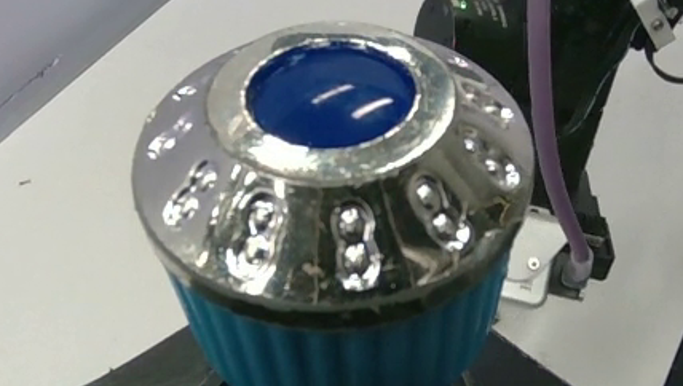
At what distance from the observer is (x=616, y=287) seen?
22.64 inches

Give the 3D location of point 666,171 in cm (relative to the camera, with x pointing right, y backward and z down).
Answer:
(31.1, -64.4, -2.1)

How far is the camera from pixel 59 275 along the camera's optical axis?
25.77 inches

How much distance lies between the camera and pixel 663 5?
32.4cm

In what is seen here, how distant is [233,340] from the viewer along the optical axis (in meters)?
0.068

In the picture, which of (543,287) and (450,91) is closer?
(450,91)

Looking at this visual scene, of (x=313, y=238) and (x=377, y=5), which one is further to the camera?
(x=377, y=5)

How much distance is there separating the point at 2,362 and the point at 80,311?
0.242ft

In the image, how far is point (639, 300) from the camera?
22.25 inches

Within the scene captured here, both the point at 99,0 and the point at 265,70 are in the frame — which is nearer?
the point at 265,70

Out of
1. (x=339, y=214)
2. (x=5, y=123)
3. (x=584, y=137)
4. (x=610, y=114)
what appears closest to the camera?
(x=339, y=214)

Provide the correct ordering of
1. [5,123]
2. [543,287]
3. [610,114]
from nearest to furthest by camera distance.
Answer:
[543,287] < [610,114] < [5,123]

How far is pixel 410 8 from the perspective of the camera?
2.753ft

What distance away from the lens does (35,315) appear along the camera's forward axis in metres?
0.631

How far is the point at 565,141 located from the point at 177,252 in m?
0.356

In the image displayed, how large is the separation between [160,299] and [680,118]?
536mm

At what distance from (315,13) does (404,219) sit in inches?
32.44

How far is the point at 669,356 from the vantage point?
53.3 cm

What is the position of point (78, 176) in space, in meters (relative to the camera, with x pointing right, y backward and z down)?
(-0.270, -0.729, -0.017)

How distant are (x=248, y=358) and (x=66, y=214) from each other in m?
0.683

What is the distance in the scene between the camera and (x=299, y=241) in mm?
60

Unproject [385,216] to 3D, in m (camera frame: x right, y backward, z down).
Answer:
(0.004, -0.060, 0.002)

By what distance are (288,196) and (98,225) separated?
2.188 feet
